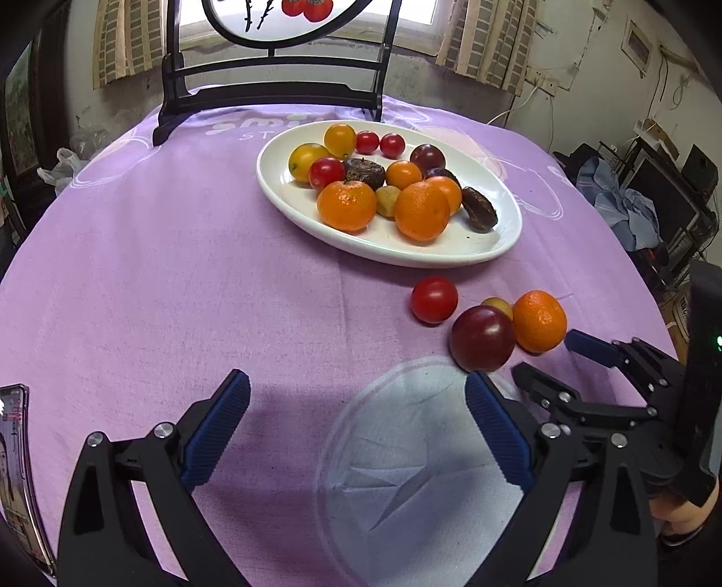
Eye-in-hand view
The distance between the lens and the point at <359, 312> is seventeen centimetres.
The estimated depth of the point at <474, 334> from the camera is fourteen centimetres.
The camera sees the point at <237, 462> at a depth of eleven centimetres.
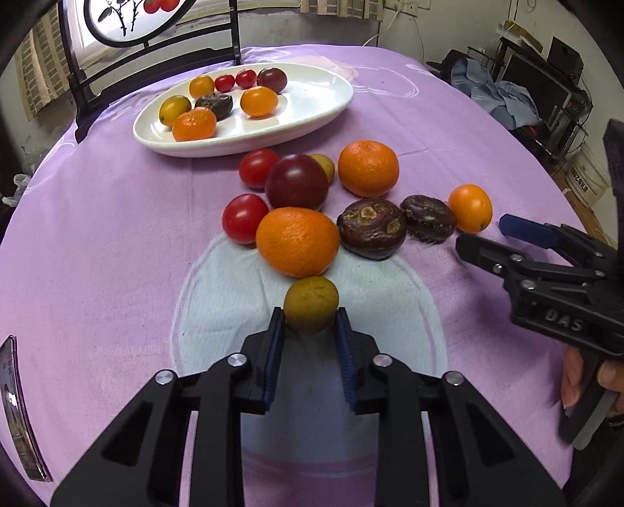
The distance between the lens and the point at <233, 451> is four centimetres.
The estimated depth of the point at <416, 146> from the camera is twenty-two centimetres.
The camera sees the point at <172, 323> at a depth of twelve centimetres.
